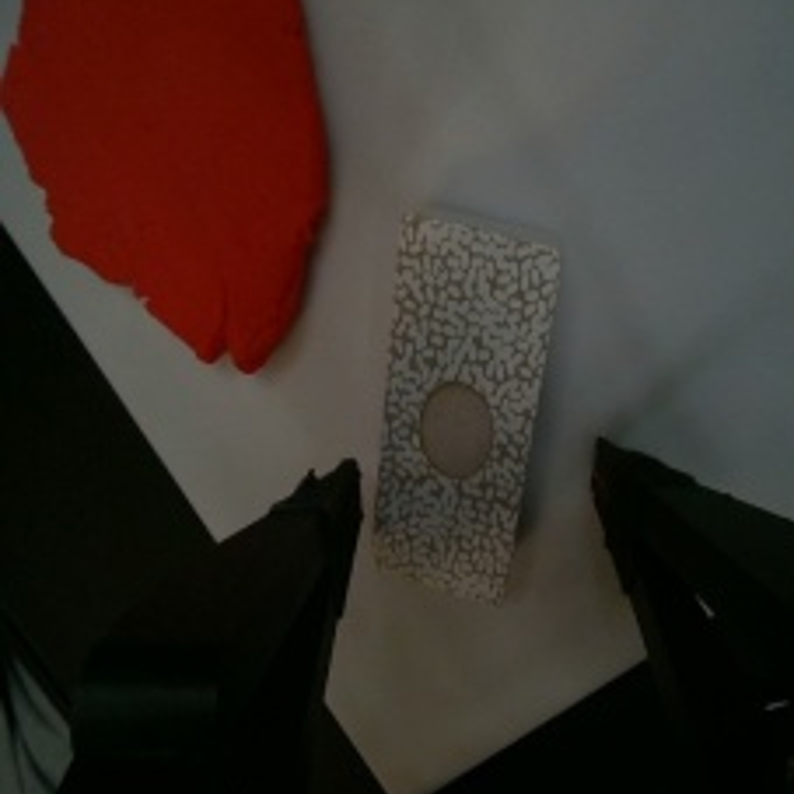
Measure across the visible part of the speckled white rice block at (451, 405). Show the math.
Real size ≈ 3.6 cm
Edge pixels: (387, 399), (533, 413)
Apparent size = √((533 - 387)² + (413 - 399)²) = 147 px
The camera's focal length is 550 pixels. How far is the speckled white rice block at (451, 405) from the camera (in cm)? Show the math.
Distance = focal length · real size / apparent size = 550 · 3.6 / 147 = 13.5 cm
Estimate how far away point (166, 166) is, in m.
0.146
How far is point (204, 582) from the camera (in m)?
0.088
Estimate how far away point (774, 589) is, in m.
0.077
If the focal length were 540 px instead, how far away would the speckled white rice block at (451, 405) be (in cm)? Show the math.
Distance = focal length · real size / apparent size = 540 · 3.6 / 147 = 13.2 cm
